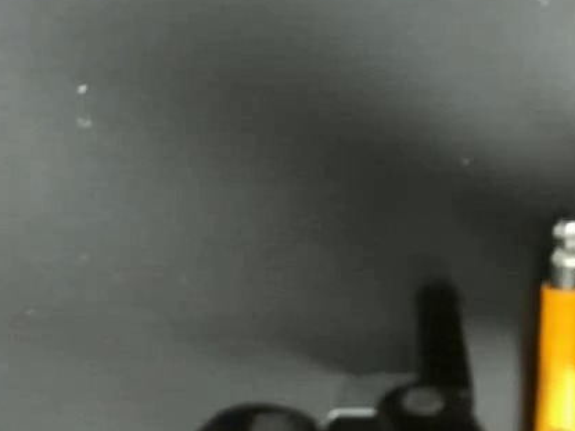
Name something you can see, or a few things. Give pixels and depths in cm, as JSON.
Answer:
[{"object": "orange hex key", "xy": [560, 401], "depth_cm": 16.8}]

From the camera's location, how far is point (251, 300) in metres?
0.166

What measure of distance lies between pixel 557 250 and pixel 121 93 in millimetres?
73

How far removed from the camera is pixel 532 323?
169 mm

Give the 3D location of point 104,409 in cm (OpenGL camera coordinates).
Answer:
(-3.0, -3.2, -17.1)

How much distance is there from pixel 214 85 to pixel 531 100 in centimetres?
4.9

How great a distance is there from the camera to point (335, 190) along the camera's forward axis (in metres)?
0.161

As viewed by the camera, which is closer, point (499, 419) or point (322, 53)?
point (322, 53)

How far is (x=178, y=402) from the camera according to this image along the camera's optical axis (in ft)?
0.562

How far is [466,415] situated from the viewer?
0.404 feet

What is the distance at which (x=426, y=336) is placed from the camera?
0.148 m

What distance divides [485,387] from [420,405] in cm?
5.2

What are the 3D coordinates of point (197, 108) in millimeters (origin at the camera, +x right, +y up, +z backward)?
(-13, 16, -156)

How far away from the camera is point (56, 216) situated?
161 millimetres

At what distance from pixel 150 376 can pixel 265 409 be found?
5.2cm

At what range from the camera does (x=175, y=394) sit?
6.73 inches
